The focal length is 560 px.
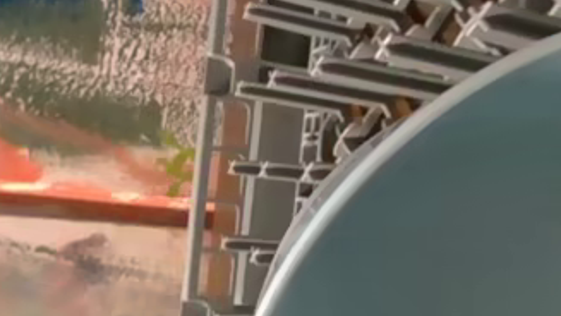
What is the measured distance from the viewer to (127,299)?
64.1 centimetres

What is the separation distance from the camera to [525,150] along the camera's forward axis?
0.12 metres

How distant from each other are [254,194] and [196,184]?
0.05 metres

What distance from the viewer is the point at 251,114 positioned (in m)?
0.44

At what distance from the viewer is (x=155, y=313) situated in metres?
0.66

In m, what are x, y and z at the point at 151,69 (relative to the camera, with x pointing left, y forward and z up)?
(0.151, 0.650, 0.102)

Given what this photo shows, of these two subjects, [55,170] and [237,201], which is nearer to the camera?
[237,201]

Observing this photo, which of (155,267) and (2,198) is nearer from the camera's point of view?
(2,198)

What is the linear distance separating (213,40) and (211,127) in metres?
0.07

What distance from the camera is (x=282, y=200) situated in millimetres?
440

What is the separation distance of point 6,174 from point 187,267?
11.36 inches

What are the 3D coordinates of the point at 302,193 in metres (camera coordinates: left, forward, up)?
(-0.016, 0.442, -0.028)

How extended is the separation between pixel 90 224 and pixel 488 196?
22.31 inches

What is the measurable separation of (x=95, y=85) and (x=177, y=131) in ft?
0.36

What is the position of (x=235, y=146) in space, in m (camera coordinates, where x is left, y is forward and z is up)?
(0.036, 0.434, 0.008)

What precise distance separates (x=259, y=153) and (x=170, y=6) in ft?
0.99

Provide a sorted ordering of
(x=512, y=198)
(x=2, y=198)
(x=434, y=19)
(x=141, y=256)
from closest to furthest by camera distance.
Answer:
1. (x=512, y=198)
2. (x=434, y=19)
3. (x=2, y=198)
4. (x=141, y=256)

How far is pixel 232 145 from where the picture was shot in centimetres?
43.3

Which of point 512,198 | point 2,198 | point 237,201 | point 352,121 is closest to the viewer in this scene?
point 512,198

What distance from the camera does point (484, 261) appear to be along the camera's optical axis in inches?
5.17

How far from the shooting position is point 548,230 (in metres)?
0.13

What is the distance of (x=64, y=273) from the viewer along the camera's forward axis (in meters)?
0.61
